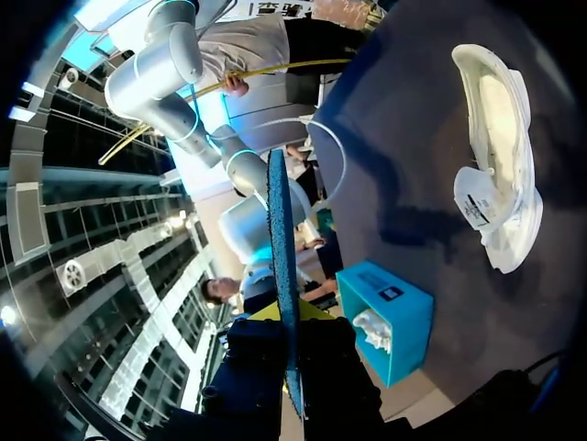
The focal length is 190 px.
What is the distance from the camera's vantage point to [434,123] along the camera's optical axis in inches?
9.60

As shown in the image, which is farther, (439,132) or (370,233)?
(370,233)

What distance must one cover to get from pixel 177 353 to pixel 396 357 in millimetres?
5097

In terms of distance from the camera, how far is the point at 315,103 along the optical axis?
134.5 centimetres

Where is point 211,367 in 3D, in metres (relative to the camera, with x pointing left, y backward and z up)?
(2.455, -4.356, -4.355)

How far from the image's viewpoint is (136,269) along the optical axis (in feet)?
10.264

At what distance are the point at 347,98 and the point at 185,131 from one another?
46.8cm

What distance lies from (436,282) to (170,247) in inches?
250.15

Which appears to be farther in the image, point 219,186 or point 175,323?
point 175,323

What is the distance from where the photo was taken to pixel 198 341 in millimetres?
4755

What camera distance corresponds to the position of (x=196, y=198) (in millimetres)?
2088

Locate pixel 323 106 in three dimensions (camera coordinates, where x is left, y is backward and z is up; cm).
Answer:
(-12.5, -66.1, 47.1)

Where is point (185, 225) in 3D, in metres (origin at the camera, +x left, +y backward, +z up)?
(3.796, -6.214, -0.022)

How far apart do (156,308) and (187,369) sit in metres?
1.908

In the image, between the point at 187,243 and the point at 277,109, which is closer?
the point at 277,109

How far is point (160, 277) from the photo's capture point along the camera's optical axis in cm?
443.4

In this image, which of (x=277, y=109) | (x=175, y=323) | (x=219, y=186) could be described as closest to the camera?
(x=277, y=109)

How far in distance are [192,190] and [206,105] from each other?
2.850ft

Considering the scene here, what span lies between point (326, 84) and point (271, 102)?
2.717ft

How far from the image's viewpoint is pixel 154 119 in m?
0.287

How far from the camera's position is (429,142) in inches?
10.85

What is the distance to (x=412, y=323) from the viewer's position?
13.89 inches

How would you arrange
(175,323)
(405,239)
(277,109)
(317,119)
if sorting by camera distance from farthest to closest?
(175,323), (277,109), (317,119), (405,239)
